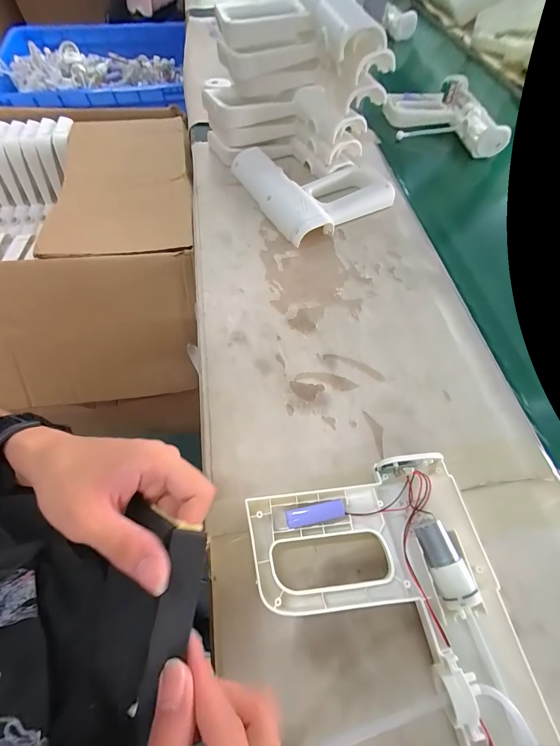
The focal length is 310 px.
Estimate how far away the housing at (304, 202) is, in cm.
48.6
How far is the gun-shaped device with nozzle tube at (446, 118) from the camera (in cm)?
59.8
